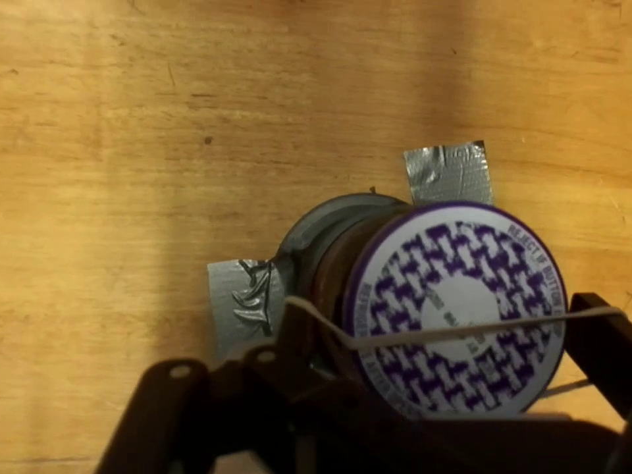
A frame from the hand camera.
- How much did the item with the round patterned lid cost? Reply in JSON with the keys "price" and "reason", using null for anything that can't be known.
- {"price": null, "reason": "The photo doesn't show what it cost."}
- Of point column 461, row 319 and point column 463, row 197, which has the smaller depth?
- Closer: point column 461, row 319
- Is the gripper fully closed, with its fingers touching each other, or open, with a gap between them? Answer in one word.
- Open
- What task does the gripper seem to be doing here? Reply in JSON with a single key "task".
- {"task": "gripping the lid of a jar, perhaps to open or close it"}
